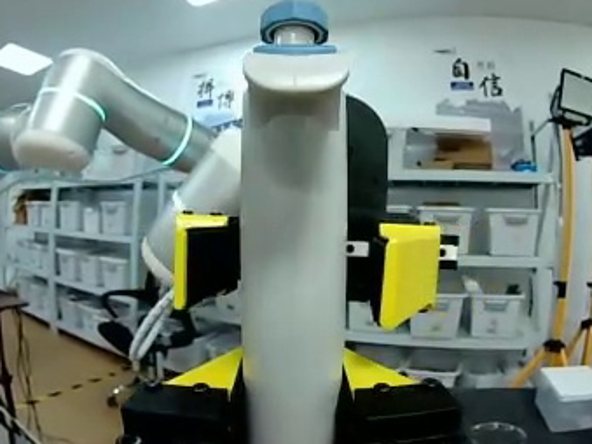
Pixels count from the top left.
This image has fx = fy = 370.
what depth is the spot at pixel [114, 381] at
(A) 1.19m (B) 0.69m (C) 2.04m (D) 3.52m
C
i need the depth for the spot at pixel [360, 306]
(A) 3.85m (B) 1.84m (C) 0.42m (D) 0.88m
B
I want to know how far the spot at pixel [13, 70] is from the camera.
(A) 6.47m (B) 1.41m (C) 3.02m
C
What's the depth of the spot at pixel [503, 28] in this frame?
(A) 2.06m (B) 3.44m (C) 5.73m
A
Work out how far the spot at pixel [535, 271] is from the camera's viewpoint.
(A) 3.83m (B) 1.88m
B
